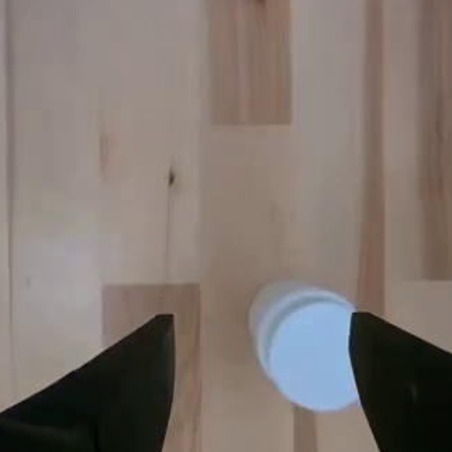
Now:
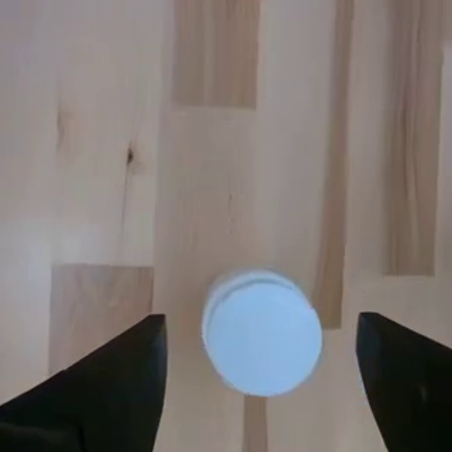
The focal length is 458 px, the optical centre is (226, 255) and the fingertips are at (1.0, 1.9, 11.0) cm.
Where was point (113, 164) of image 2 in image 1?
[155, 185]
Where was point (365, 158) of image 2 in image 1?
[401, 167]
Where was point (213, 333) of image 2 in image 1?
[270, 352]
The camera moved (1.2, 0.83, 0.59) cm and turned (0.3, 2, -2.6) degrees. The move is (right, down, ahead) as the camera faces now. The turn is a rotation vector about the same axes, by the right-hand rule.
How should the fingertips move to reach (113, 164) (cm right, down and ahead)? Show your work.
In image 1: (155, 185)
Lens distortion: small
Corrected for the turn = (155, 185) rotated by (-0.3, -2, 2.6) degrees = (142, 184)
Disparity in x = 142 - 113 = 29 px
Pixels from centre = 142 - 226 = -84 px
Depth = (focal length · move right - pixels from centre · move ahead) / disparity = (458 · 1.2 - (-84) · 0.59) / 29 = (549.6 - (-49.56)) / 29 = 599.16 / 29 = 20.7 cm
Right of the camera = (x - centre x) · depth / focal length = (113 - 226) · 20.7 / 458 = -5.1 cm
Down from the camera = (y - centre y) · depth / focal length = (164 - 255) · 20.7 / 458 = -4.1 cm
Offset = (right, down, depth) - fingertips = (-5.1, -4.1, 20.7) - (1.0, 1.9, 11.0) = (-6.1, -6.0, 9.7) cm
Is that point where the fingertips would close? no
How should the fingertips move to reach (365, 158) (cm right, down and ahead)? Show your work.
In image 1: (401, 167)
Lens distortion: small
Corrected for the turn = (401, 167) rotated by (-0.3, -2, 2.6) degrees = (386, 178)
Disparity in x = 386 - 365 = 21 px
Pixels from centre = 386 - 226 = 160 px
Depth = (focal length · move right - pixels from centre · move ahead) / disparity = (458 · 1.2 - 160 · 0.59) / 21 = (549.6 - 94.4) / 21 = 455.2 / 21 = 21.7 cm
Right of the camera = (x - centre x) · depth / focal length = (365 - 226) · 21.7 / 458 = 6.6 cm
Down from the camera = (y - centre y) · depth / focal length = (158 - 255) · 21.7 / 458 = -4.6 cm
Offset = (right, down, depth) - fingertips = (6.6, -4.6, 21.7) - (1.0, 1.9, 11.0) = (5.6, -6.5, 10.7) cm
Is that point where the fingertips would close? no
